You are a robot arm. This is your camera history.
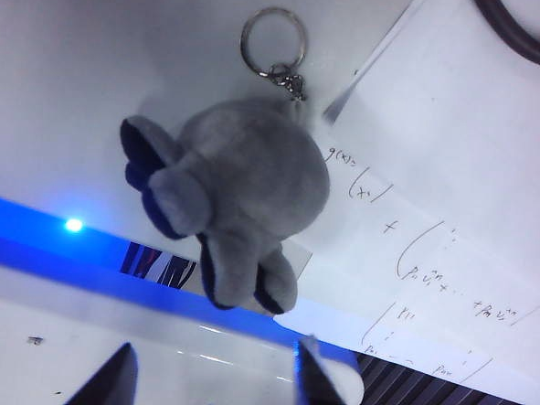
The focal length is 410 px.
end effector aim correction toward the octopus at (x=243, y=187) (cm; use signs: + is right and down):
0.5, -1.4
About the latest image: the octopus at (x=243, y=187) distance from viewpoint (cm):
12.8
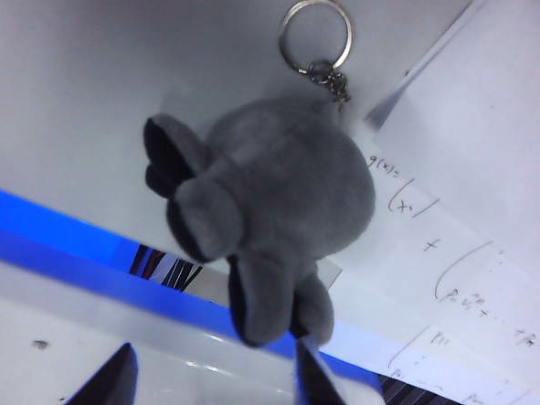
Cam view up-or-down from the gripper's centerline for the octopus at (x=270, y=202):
up
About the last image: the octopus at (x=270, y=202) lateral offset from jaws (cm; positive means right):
1.3
